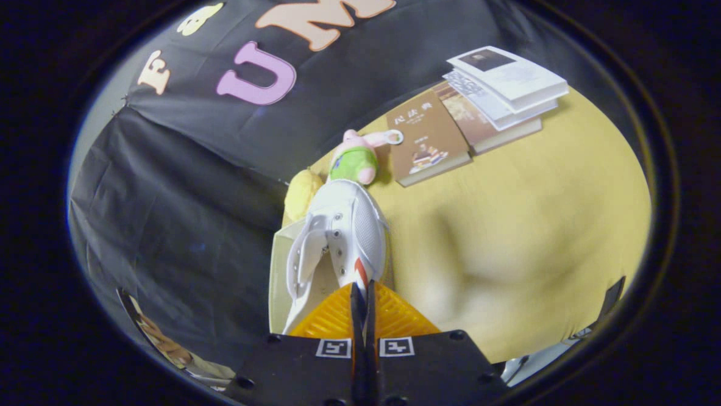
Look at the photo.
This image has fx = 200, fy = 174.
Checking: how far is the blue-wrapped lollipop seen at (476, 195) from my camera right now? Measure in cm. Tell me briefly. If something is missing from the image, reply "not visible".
not visible
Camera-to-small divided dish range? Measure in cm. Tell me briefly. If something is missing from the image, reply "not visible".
not visible
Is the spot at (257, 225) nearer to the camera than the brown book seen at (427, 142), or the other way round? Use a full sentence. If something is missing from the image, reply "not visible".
Of the brown book seen at (427, 142) and the spot at (257, 225), nearest the camera position is the brown book seen at (427, 142).
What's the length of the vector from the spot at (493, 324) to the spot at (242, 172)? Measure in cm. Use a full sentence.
Measured point to point, the spot at (493, 324) and the spot at (242, 172) are 114.4 cm apart.
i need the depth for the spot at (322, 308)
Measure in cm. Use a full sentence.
The spot at (322, 308) appears at a camera distance of 10.4 cm.
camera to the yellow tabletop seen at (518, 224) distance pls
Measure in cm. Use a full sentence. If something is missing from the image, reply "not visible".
The distance from the camera to the yellow tabletop seen at (518, 224) comes out to 23.6 cm.
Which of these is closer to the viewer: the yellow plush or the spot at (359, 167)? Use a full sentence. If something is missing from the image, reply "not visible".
Comparing the yellow plush and the spot at (359, 167), the smaller distance from the camera belongs to the spot at (359, 167).
